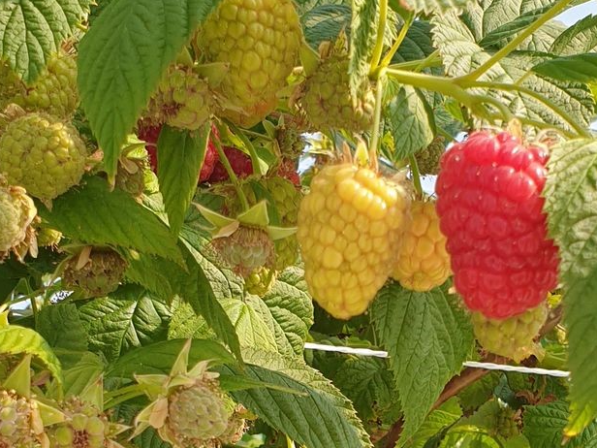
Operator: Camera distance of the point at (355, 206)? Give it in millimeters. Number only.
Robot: 306
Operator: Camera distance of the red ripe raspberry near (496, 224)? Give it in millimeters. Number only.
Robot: 299
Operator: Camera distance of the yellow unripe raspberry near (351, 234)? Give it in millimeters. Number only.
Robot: 306
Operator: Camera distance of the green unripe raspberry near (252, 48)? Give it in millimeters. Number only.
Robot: 324
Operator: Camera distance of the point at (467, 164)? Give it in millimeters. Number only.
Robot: 306
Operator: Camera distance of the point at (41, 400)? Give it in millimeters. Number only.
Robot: 341
